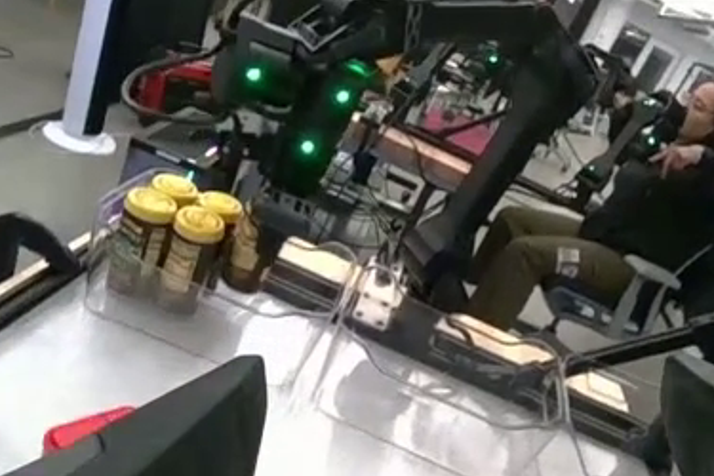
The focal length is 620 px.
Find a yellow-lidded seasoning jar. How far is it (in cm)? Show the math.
Location: (187, 267)
Edges: (171, 311), (205, 209)
Apparent span = √((205 − 171)² + (311 − 209)²) = 108 px
True span ≈ 11.4 cm
Distance from the camera = focal length × true span / apparent span = 620 × 11.4 / 108 = 65.4 cm
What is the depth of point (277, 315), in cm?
73.7
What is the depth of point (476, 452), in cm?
68.0
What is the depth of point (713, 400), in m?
0.09
